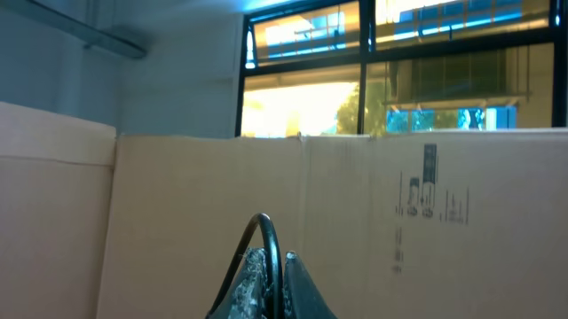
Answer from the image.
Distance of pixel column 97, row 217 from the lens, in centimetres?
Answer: 96.2 cm or so.
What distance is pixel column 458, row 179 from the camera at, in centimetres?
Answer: 47.6 cm or so.
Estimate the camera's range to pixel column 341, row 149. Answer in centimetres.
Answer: The depth is 58.1 cm.
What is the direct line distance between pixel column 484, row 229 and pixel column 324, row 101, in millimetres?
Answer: Just about 2429 mm.
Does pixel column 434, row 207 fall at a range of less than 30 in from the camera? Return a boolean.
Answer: true
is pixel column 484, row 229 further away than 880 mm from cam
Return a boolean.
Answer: false
